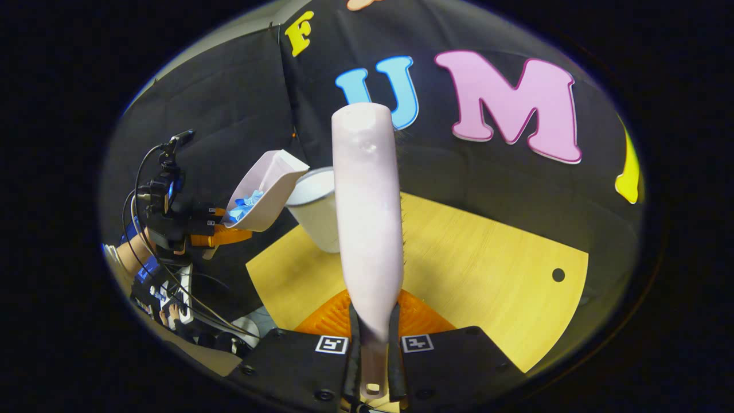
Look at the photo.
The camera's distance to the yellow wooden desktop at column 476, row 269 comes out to 43.4 centimetres.
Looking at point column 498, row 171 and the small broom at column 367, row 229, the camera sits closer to the small broom at column 367, row 229.
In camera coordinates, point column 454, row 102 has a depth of 39.4 centimetres.
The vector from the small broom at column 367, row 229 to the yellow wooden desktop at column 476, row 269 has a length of 49.2 centimetres.
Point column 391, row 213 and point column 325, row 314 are 7.7 centimetres apart.
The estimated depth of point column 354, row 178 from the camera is 9.5 centimetres.
